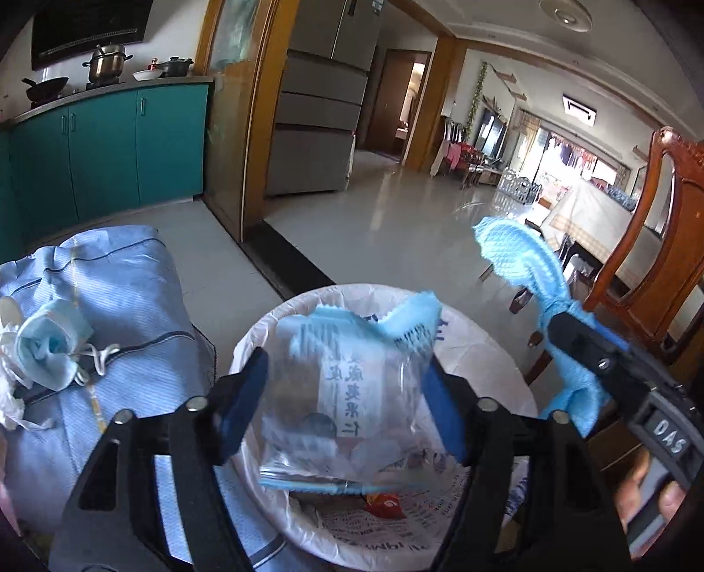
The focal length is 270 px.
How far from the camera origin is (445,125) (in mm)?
3441

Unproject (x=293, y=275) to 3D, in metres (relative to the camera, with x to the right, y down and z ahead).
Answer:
(-0.197, -0.031, 1.104)

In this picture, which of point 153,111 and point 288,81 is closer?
point 153,111

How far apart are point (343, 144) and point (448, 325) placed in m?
1.86

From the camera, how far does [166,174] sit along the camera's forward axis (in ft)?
4.15

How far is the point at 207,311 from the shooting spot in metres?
0.86

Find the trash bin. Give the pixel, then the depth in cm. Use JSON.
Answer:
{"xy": [478, 361], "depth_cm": 27.5}

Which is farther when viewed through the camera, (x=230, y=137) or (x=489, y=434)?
(x=230, y=137)

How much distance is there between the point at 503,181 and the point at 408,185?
3174 millimetres

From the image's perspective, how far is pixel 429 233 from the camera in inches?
72.58

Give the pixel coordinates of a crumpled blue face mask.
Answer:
[48, 352]

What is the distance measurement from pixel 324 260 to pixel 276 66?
38.06 inches

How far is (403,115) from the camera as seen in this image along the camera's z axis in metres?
4.36

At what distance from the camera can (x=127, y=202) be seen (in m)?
1.17

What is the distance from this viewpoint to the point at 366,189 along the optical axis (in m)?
2.35

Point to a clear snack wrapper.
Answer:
(343,396)

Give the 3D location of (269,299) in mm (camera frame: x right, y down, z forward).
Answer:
(-267, 62, 977)

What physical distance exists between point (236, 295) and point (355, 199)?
4.650 feet

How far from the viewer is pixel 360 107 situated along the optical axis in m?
1.68

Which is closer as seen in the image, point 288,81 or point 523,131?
point 288,81
